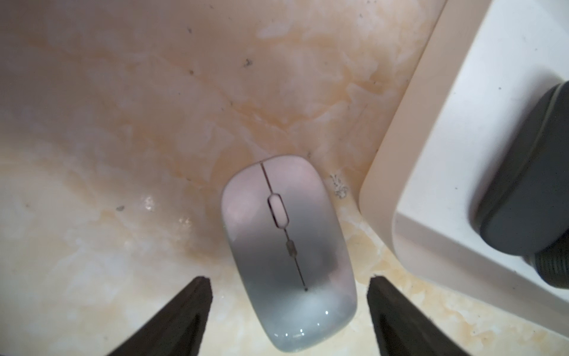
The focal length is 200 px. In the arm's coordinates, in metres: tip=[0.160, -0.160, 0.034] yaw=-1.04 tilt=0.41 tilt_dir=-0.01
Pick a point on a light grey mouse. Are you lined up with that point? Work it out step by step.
Light grey mouse: pixel (285, 238)
Spot straight below the gripper: (286, 288)
Offset right in the image ≈ -0.001 m
Offset up in the image ≈ 0.025 m
Image right, in the arm's axes = (cos(yaw), sin(yaw)) = (cos(-1.04), sin(-1.04)) = (0.506, -0.862)
Image up, in the arm's axes = (-sin(yaw), cos(yaw)) = (0.862, 0.506)
Move = offset right × image right + offset up × image up = -0.001 × (0.506, -0.862) + 0.025 × (0.862, 0.506) = (0.021, 0.014) m
Goal = tip + move = (0.160, -0.160) + (0.021, 0.014) = (0.181, -0.146) m
Distance to move = √(0.021² + 0.014²) = 0.025 m
Lined up (within 0.02 m)? 0.025 ≥ 0.02, so no
